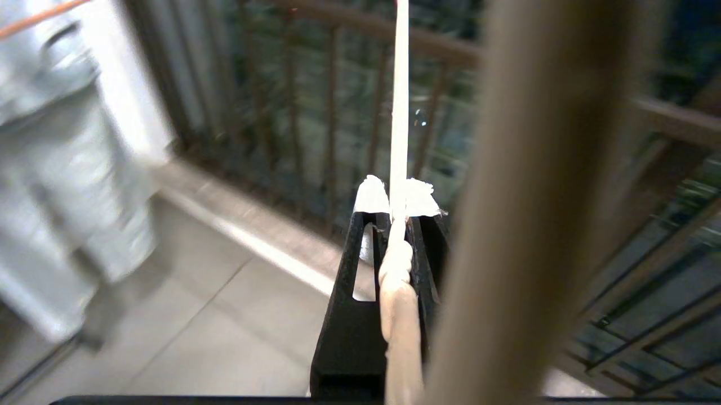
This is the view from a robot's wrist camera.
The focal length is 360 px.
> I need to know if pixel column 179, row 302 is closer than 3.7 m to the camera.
Yes
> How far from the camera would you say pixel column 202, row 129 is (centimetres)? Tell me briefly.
The camera is separated from pixel column 202, row 129 by 140.5 cm.
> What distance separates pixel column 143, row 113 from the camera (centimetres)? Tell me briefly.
Along the camera's viewing axis, pixel column 143, row 113 is 148.1 cm out.
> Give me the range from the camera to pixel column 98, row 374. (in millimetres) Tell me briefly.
Measured from the camera, pixel column 98, row 374 is 1359 mm away.
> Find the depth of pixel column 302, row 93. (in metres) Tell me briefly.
Pixel column 302, row 93 is at a depth of 0.967 m.
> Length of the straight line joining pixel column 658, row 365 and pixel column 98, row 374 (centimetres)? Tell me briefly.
Between pixel column 658, row 365 and pixel column 98, row 374, the distance is 178.6 cm.
